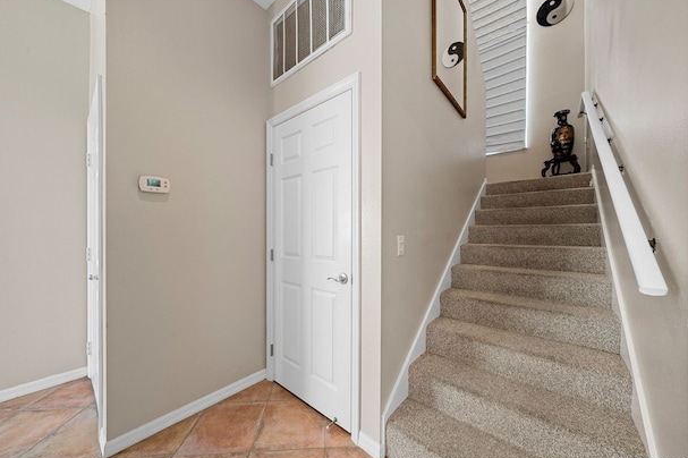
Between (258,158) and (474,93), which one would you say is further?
(474,93)

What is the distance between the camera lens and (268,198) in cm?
231

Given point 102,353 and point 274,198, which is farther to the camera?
point 274,198

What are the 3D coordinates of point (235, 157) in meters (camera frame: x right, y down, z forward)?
(-0.86, -0.57, 2.14)

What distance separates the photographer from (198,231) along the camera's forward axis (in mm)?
1923

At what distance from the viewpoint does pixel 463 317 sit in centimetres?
197

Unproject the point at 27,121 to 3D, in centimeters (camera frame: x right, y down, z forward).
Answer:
(-252, -85, 216)

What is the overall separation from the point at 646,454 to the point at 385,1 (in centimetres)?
239

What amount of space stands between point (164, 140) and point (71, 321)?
1.89 meters

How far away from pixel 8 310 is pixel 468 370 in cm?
336

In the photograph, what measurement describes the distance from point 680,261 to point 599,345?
0.91 meters

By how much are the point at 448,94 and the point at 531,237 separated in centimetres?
143

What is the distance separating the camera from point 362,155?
1.61 meters

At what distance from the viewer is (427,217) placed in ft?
6.57

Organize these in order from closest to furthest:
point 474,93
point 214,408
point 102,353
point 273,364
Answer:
point 102,353
point 214,408
point 273,364
point 474,93

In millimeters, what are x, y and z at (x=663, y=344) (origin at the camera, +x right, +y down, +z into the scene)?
(1145, 412, 953)

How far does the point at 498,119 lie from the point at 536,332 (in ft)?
12.6

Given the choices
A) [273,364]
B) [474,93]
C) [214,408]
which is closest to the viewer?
[214,408]

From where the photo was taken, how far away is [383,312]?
1.52m

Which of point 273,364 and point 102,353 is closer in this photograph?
point 102,353

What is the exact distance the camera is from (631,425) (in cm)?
114

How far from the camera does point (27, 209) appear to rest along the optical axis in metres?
2.14

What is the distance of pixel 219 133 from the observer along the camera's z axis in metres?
2.05
